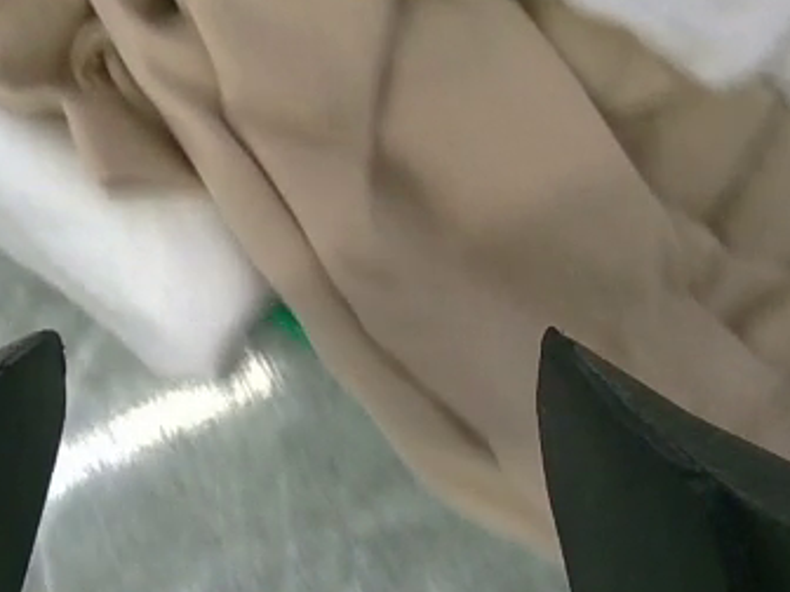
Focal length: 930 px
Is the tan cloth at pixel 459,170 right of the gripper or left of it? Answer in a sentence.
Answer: To reach the tan cloth at pixel 459,170, the hand has to go right.
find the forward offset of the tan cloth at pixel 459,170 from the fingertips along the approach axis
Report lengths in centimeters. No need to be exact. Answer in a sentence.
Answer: The along-axis distance from the fingertips to the tan cloth at pixel 459,170 works out to 7 cm.
